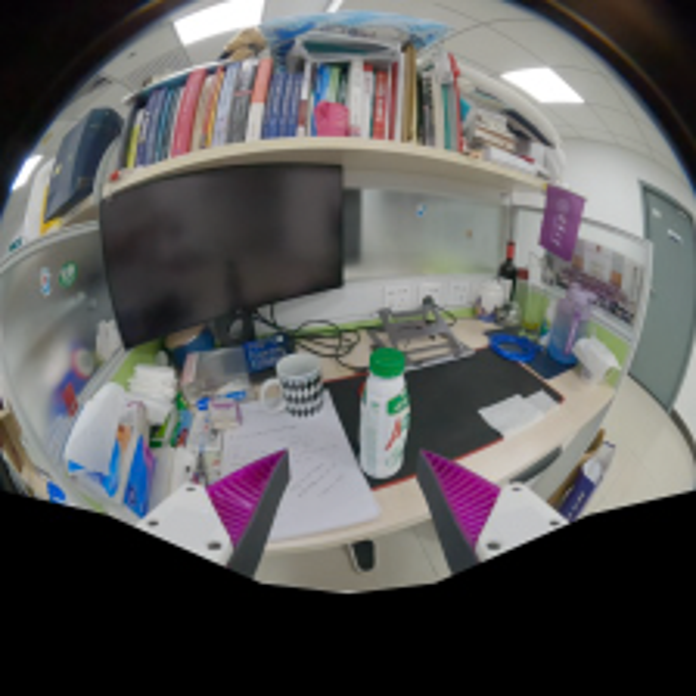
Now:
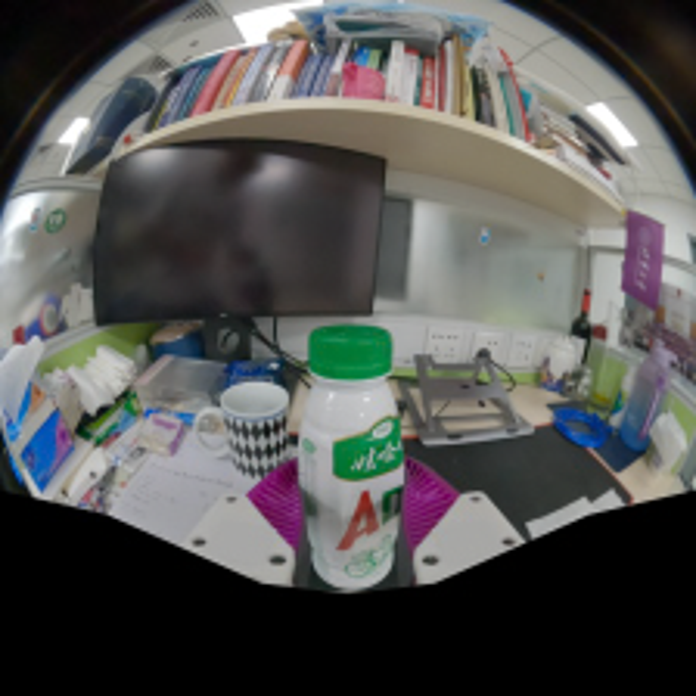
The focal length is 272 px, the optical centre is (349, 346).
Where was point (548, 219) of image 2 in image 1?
[475, 187]
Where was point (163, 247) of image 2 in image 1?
[177, 269]
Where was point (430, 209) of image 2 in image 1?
[375, 194]
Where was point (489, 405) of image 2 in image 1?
[438, 338]
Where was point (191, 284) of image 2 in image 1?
[207, 293]
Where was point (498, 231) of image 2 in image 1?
[432, 204]
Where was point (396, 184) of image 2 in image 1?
[349, 181]
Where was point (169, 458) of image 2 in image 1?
[240, 427]
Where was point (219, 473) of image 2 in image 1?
[282, 422]
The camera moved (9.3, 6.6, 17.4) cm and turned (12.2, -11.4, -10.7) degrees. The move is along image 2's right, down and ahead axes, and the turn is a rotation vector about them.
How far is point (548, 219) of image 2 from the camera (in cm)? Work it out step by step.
Match in image 1: (475, 187)
Lens distortion: too large to triangulate
Estimated depth: about 51.5 cm
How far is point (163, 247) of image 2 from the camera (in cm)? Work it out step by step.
Match in image 1: (177, 269)
Lens distortion: too large to triangulate
Estimated depth: about 35.4 cm
